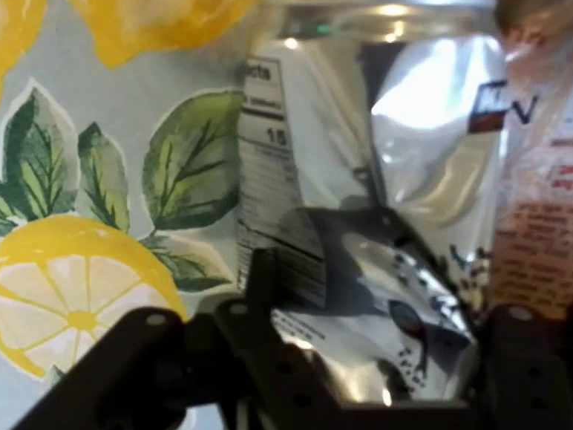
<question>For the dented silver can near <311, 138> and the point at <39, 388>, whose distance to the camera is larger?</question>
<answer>Probably the point at <39, 388>.</answer>
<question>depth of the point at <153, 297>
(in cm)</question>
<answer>The depth is 19.5 centimeters.</answer>
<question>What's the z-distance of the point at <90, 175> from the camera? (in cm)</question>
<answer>I'd say 18.1 centimeters.</answer>
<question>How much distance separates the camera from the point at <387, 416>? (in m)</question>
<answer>The depth is 0.096 meters.</answer>
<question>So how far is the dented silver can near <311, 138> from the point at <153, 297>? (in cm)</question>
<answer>~9.4 centimeters</answer>
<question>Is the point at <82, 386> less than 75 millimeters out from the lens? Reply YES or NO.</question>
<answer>NO</answer>
